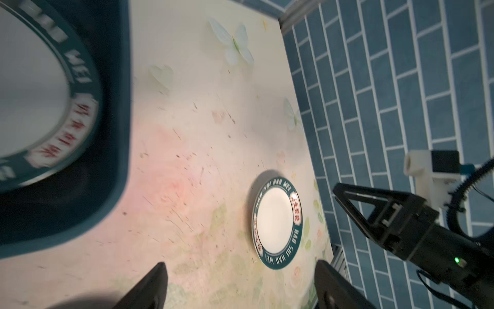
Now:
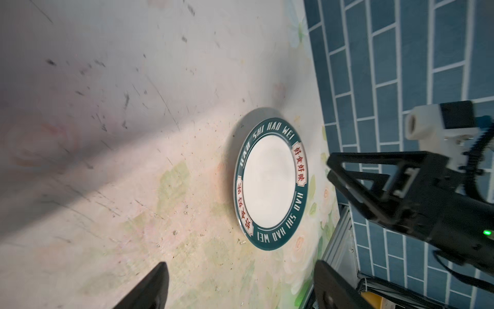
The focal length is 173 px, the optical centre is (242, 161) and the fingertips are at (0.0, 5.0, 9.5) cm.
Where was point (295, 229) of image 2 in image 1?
[292, 257]
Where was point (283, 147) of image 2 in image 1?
[284, 195]
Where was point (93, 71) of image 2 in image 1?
[191, 158]
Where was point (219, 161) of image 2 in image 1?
[243, 204]
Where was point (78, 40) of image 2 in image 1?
[187, 145]
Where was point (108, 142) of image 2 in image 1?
[193, 191]
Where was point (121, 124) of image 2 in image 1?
[199, 182]
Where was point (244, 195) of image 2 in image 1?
[257, 226]
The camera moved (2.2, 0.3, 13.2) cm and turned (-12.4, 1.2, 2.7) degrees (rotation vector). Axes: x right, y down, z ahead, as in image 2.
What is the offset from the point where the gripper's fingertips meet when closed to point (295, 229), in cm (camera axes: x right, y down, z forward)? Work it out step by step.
In image 1: (292, 257)
Lens distortion: small, but non-square pixels can throw off triangulation
Depth by eye ~ 29.5 cm
Right of the camera ~ 9.0 cm
Down from the camera ~ 10.8 cm
From the fingertips = (right, down, depth) - fingertips = (9.0, 10.8, 29.5) - (0.0, 5.0, 9.5) = (9.0, 5.8, 20.0) cm
Between the fingers? no
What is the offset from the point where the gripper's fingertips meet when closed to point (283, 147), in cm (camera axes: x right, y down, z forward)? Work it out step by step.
In image 1: (284, 195)
Lens distortion: small
Without the rotation = (284, 195) rotated by (12.4, -1.2, -2.7) degrees = (280, 155)
Shift in y = 155 - 147 = 8 px, too small to triangulate
Depth by eye ~ 28.4 cm
Right of the camera = (x - centre x) * depth / focal length = (283 - 242) * 28.4 / 173 = 6.7 cm
Down from the camera = (y - centre y) * depth / focal length = (147 - 161) * 28.4 / 173 = -2.3 cm
From the fingertips = (right, down, depth) - fingertips = (6.7, -2.3, 28.4) - (0.0, 5.0, 9.5) = (6.7, -7.3, 18.9) cm
Between the fingers? no
